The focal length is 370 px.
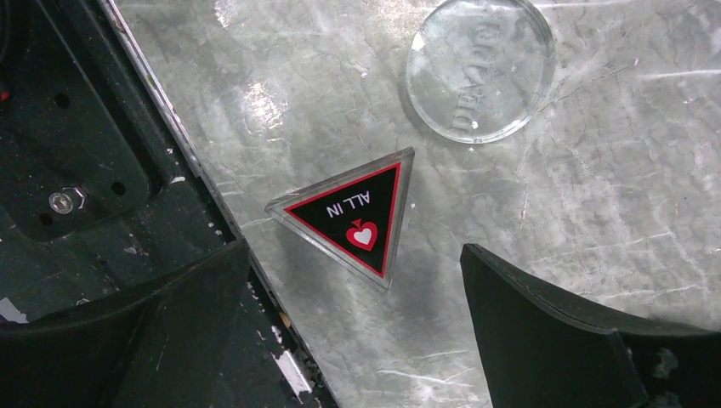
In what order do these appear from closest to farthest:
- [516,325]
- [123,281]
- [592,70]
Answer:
[516,325]
[592,70]
[123,281]

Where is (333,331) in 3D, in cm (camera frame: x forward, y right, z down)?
(19.6, -1.8, 6.9)

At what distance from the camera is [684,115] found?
6.05 inches

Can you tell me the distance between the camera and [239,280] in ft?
0.460

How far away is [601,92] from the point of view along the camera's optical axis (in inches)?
5.98

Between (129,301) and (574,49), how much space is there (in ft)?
0.569

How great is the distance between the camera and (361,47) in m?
0.149

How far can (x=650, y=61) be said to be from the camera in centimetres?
14.7

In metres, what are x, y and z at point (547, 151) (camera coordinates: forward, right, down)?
(0.161, 0.079, -0.022)

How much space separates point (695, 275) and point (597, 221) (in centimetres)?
6.0

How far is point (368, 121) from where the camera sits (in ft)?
0.521

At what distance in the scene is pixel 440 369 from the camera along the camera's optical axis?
202 mm

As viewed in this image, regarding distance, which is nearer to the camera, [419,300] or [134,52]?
[134,52]

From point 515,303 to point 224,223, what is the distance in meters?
0.136

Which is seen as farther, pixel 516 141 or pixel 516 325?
pixel 516 141

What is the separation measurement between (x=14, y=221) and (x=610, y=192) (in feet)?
0.895

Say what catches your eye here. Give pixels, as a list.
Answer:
- clear round button (481,68)

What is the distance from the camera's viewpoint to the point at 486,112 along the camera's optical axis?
15.4 cm
